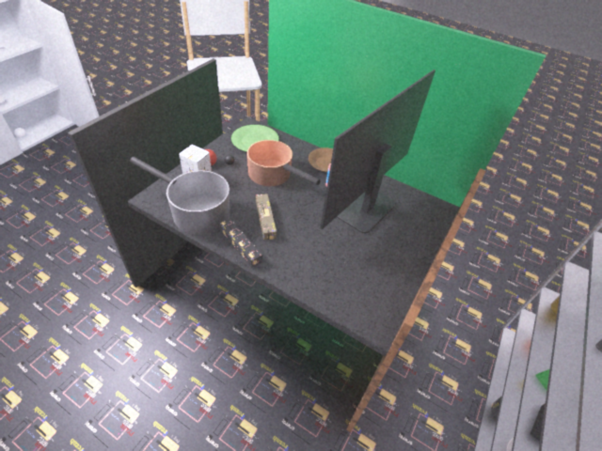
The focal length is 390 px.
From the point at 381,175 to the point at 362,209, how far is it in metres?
0.155

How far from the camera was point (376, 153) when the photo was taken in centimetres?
124.2

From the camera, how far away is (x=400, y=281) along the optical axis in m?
1.243

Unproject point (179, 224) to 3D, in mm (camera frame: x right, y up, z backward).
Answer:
(-404, 5, -1300)

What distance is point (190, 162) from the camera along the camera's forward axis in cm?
139.3

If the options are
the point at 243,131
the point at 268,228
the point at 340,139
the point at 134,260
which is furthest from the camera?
the point at 134,260

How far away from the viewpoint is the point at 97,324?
1.804 metres

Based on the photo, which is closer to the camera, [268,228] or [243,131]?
[268,228]

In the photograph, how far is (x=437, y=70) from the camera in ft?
4.635

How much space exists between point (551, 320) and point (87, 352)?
1.942 m

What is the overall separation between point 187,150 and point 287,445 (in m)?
1.187

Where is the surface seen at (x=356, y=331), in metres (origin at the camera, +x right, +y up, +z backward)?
(0.156, -0.301, -1.114)

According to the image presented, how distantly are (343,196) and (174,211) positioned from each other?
54.5cm

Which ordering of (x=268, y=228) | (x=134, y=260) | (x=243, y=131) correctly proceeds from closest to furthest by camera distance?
(x=268, y=228), (x=243, y=131), (x=134, y=260)

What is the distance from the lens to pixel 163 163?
1.722m

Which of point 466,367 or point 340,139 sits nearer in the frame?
point 340,139

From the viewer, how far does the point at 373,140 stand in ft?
3.865

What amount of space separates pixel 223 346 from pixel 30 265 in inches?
43.35

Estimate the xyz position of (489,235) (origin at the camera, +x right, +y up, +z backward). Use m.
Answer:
(1.144, -0.060, -2.378)

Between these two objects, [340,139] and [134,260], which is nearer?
[340,139]

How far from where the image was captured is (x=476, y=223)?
8.012 ft

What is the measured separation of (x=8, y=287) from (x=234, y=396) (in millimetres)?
1237

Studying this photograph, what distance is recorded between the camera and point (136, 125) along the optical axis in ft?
4.927
